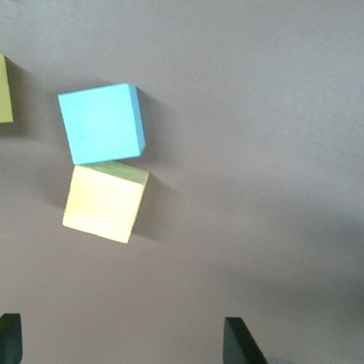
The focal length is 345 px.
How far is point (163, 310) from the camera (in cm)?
40.4
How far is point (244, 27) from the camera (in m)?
0.31
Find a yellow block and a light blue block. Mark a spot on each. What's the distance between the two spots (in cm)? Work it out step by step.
Yellow block: at (104, 202), depth ≈ 30.9 cm
Light blue block: at (101, 122), depth ≈ 28.5 cm
Gap in the image plane ≈ 6.6 cm
Depth gap = 30.9 − 28.5 = 2.4 cm
Total distance = √(gap in the image plane² + depth gap²) = √(6.6² + 2.4²) = 7.0 cm
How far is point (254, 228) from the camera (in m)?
0.36
